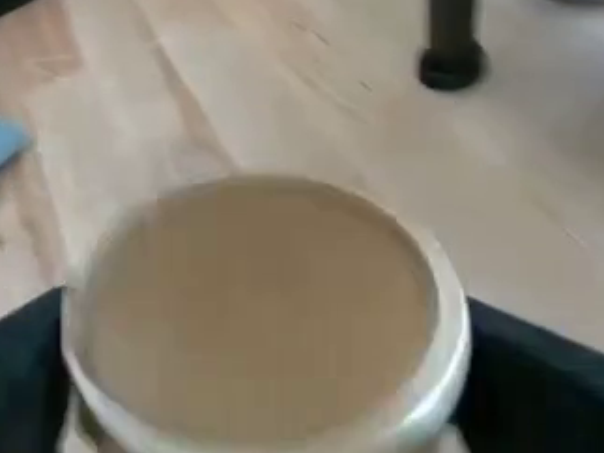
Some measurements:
Tell me the distance from the viewpoint to pixel (115, 178). Tell me briefly.
Answer:
The camera is separated from pixel (115, 178) by 0.284 m.
Tell me which of pixel (488, 122) and the jar located at (264, 345) sits nearer to the lens. Answer in a sentence.
Answer:
Between the jar located at (264, 345) and pixel (488, 122), the nearer to the camera turns out to be the jar located at (264, 345).
Please tell me whether pixel (586, 73) or pixel (68, 53) is farther from the camera. Answer in a sentence.
Answer:
As for pixel (586, 73) and pixel (68, 53), the farther away is pixel (68, 53).
Would pixel (21, 87) be more than 0.9 m from the camera in this shot? True or false?
Answer:
false
Which one is more in the foreground, pixel (586, 158) or pixel (124, 397)? Answer in a sentence.
Answer:
Of pixel (124, 397) and pixel (586, 158), the one nearer the lens is pixel (124, 397).
Please determine how far apart the jar located at (264, 345) and pixel (586, 158) are. Answer in a sentence.
Answer:
The vector from the jar located at (264, 345) to pixel (586, 158) has a length of 0.203 m.
Distance from pixel (68, 53) to pixel (21, 87)? Tell me briefly.
Answer:
From pixel (21, 87) to pixel (68, 53) it is 0.037 m.
